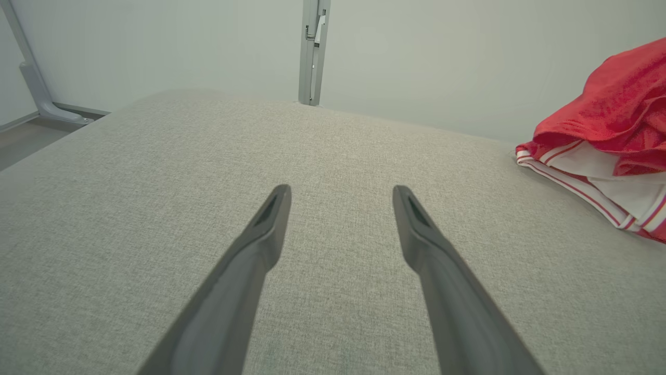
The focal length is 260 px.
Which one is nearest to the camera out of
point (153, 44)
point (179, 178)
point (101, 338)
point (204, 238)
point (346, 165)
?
point (101, 338)

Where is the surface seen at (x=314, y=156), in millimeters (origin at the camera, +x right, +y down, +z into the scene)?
(-21, -27, 299)

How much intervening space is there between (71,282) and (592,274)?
0.420 metres

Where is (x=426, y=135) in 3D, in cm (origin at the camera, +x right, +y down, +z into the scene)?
(15.1, -7.0, 40.5)

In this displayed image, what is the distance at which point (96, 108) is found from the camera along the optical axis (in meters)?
0.747

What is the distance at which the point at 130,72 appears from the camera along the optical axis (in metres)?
0.674

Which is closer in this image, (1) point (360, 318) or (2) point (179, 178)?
(1) point (360, 318)

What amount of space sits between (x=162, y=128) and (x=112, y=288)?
0.719 ft

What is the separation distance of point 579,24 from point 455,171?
558 millimetres

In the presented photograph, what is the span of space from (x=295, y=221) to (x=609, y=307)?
0.270 meters

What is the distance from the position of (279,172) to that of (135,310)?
0.528 ft

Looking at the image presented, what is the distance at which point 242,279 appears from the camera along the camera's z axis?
68 millimetres

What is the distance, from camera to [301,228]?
0.216 metres

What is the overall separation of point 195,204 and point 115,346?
0.112 metres

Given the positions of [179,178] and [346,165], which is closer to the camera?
[179,178]

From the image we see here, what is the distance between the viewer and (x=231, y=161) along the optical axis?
0.274 m

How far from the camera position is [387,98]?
0.671 meters

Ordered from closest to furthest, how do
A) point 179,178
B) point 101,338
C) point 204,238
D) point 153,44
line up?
point 101,338, point 204,238, point 179,178, point 153,44

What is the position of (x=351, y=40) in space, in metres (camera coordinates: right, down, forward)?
(0.046, -0.332, 0.601)

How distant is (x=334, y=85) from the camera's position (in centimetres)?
66.6

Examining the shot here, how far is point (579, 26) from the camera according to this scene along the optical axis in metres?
0.527

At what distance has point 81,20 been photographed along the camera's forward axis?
0.604m

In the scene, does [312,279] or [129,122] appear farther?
[129,122]
